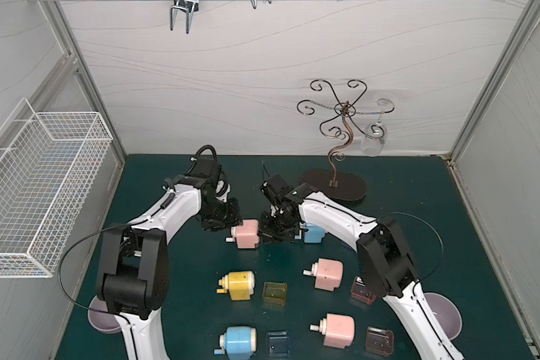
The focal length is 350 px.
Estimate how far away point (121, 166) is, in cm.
124.7
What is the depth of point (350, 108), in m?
0.919
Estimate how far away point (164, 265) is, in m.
0.543
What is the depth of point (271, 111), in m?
1.126
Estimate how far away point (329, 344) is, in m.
0.810
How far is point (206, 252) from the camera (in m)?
1.049
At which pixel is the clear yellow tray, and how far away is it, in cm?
(275, 294), 91.6 cm
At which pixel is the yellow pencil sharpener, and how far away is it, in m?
(240, 285), 0.856 m
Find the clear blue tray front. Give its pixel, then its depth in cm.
(278, 346), 83.5 cm
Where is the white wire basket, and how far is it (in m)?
(52, 165), 0.779 m
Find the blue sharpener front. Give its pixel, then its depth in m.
(239, 343), 0.759 m
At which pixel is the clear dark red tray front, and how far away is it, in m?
(379, 342), 0.834 m
